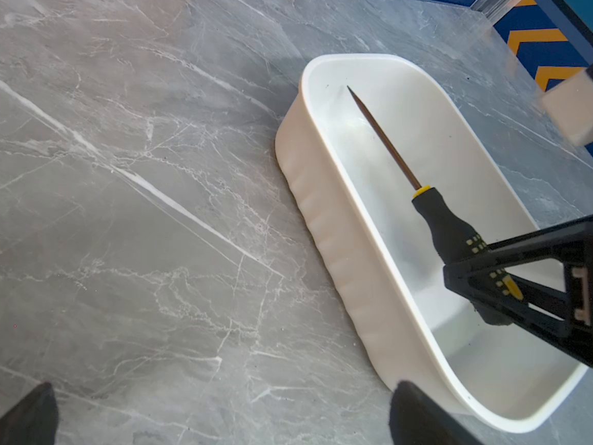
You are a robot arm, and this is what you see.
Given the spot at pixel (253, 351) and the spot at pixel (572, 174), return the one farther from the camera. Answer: The spot at pixel (572, 174) is deeper.
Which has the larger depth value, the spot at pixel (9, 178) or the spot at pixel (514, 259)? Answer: The spot at pixel (514, 259) is farther.
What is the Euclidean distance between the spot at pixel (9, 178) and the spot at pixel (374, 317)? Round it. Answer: Around 9 inches.
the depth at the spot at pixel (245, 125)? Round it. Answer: 11 inches from the camera.
